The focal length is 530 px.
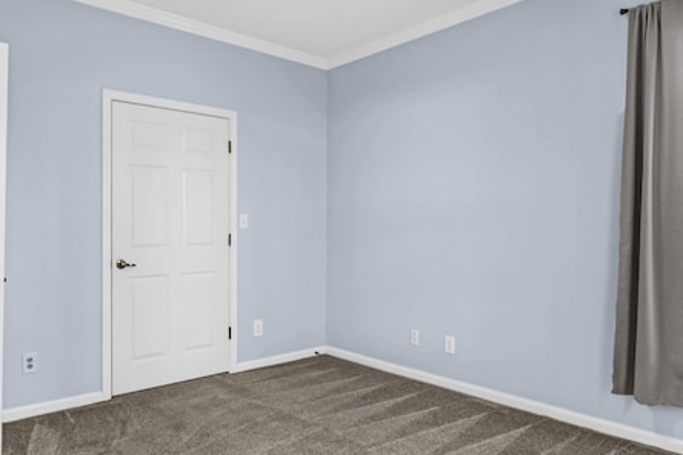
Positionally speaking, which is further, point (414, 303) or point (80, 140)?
point (414, 303)

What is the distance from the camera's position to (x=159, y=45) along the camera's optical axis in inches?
151

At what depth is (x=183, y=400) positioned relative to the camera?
138 inches

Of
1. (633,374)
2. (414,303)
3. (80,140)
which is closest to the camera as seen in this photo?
(633,374)

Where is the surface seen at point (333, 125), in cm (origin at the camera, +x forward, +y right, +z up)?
(486, -8, 92)

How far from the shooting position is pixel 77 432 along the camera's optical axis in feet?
9.67

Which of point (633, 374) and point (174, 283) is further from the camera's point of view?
point (174, 283)

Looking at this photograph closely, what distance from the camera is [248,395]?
3.63 metres

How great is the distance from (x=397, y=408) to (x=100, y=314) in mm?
2059

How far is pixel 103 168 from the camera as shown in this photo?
11.6 ft

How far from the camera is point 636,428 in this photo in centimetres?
293

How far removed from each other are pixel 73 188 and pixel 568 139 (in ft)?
10.2

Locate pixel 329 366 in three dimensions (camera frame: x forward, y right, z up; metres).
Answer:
(4.40, -0.10, -1.15)

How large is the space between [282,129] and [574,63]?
233 cm

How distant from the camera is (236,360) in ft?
13.8

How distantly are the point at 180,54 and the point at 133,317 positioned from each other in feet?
6.39

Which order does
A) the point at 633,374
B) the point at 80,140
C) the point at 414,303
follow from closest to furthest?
the point at 633,374, the point at 80,140, the point at 414,303

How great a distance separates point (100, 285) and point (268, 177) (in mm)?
1604

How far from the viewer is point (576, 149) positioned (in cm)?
320

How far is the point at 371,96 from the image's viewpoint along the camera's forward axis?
177 inches

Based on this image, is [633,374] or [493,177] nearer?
[633,374]

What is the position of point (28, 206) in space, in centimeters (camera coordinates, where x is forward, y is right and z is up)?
(322, -192, 13)

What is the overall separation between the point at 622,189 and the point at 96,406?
3.40 meters
